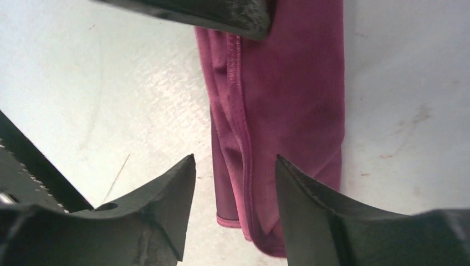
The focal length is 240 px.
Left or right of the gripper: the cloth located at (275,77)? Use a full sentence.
To center on the cloth, the arm must translate right.
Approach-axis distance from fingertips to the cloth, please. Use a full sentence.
The approach-axis offset between the TCP and the cloth is 3.7 cm.
